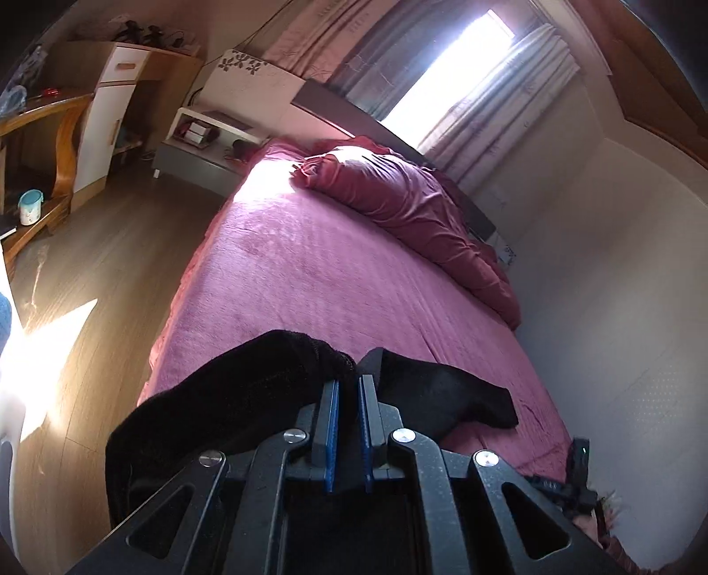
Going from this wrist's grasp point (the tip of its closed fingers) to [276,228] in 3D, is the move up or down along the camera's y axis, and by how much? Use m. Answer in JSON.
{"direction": "up", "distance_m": 0.210}

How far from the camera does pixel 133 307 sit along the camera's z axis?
660mm

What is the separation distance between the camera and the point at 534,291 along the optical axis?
6.647 feet

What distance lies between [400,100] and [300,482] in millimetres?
1894

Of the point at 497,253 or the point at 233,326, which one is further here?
the point at 497,253

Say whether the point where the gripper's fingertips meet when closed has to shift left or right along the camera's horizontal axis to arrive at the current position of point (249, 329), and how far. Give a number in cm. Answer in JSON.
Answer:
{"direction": "left", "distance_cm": 13.1}

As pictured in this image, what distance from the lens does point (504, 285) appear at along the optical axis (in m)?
1.459

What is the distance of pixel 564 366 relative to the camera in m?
1.594

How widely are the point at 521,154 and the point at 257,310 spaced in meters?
2.432

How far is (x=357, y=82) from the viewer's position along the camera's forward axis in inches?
48.15

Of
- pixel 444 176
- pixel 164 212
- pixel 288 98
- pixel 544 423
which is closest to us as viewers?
pixel 544 423

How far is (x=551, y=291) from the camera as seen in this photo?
187.7 cm

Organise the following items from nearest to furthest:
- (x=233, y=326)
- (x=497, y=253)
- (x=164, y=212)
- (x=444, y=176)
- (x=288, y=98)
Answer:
(x=233, y=326), (x=164, y=212), (x=288, y=98), (x=444, y=176), (x=497, y=253)

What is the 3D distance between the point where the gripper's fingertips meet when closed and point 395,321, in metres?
0.473

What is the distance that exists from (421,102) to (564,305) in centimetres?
190.8

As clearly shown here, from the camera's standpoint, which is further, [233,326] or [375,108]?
[375,108]

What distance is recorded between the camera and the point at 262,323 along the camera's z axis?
36.6 centimetres

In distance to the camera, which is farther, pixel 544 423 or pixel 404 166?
pixel 404 166

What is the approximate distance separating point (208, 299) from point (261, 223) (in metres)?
0.270

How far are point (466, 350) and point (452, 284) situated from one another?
1.721 feet

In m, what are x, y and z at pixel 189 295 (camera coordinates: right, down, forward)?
(-0.223, -0.018, 0.338)

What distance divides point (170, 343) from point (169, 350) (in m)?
0.012

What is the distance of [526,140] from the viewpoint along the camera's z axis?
5.174 feet

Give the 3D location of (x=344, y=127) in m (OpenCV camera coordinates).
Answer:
(-0.016, -1.059, 1.341)

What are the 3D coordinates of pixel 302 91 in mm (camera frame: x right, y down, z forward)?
(-254, -1216, 1154)

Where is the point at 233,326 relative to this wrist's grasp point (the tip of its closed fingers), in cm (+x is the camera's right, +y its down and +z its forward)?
(-14.9, -1.1, 20.4)

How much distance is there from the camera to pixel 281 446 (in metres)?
0.070
